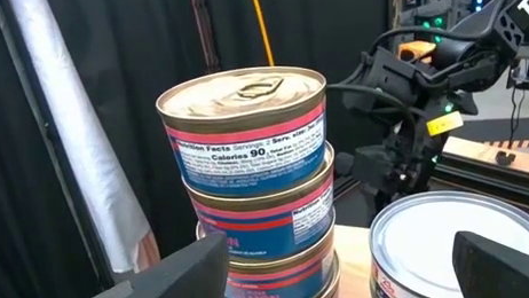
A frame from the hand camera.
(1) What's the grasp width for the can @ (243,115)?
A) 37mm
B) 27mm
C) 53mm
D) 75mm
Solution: D
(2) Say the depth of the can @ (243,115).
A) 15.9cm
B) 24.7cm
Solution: A
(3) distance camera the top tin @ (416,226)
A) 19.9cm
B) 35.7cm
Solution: A
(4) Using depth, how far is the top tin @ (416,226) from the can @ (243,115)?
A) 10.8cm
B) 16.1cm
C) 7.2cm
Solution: A
